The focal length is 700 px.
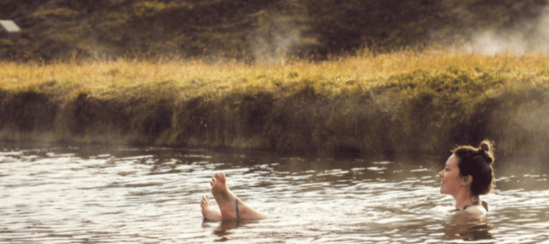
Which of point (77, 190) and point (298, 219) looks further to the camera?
point (77, 190)

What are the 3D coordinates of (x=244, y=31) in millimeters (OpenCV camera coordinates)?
(-3126, -9471, 73856)

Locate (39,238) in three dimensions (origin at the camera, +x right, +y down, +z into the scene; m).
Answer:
(-2.66, 1.31, 7.93)

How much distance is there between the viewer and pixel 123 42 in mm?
77853

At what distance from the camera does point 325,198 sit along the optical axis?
10713 millimetres

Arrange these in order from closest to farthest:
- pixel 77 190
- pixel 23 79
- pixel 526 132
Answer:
pixel 77 190 → pixel 526 132 → pixel 23 79

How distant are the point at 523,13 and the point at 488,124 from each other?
4814 cm

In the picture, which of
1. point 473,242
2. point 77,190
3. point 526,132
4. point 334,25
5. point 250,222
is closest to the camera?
point 473,242

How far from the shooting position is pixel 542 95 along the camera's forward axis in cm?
1613

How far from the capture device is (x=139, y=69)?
24.9 metres

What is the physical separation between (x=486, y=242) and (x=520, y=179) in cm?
535

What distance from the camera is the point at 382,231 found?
803cm

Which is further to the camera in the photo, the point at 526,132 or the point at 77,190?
the point at 526,132

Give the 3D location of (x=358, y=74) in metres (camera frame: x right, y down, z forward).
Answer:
(2.32, -1.31, 19.51)

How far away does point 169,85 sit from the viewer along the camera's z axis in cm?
2164

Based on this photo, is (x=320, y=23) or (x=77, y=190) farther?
(x=320, y=23)

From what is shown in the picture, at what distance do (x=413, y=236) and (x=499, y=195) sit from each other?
3473mm

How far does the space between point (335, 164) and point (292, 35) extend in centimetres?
5483

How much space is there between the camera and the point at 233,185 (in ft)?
41.1

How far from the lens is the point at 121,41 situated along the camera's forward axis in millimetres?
78285

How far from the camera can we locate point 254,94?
19.5m

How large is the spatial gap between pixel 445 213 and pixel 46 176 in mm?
8209

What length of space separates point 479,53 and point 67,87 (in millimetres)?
13231
